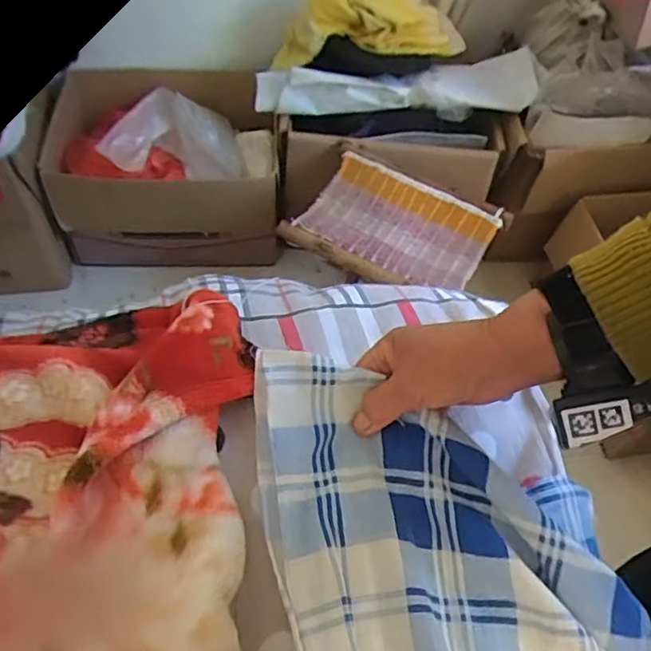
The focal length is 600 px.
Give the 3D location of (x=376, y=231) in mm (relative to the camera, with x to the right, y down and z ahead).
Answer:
(82, -149, 951)

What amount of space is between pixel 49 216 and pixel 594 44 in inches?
39.93

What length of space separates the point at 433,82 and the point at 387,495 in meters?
0.893

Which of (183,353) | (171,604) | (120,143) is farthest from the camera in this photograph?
(120,143)

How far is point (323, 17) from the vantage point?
1037 millimetres

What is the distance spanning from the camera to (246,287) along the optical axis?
1.694 feet

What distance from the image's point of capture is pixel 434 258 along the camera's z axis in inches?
36.82

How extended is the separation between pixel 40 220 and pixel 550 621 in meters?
1.024

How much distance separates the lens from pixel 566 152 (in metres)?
1.049

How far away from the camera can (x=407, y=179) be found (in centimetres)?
103.0

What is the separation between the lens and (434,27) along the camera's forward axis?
1.087 m

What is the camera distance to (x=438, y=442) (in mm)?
400

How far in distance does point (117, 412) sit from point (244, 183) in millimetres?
789

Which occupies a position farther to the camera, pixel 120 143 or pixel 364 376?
pixel 120 143

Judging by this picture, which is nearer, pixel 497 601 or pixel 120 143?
pixel 497 601

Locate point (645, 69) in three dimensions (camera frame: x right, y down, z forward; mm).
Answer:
(514, -410, 956)

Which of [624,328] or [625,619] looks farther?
[625,619]

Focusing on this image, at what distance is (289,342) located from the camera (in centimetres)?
50.0

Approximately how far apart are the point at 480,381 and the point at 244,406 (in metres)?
0.164

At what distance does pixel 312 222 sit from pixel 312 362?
1.903ft

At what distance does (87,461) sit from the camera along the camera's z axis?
1.132ft

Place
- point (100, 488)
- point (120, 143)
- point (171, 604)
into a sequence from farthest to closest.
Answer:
point (120, 143)
point (100, 488)
point (171, 604)

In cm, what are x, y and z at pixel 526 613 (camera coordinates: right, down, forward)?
(12.2, 17.5, 36.3)
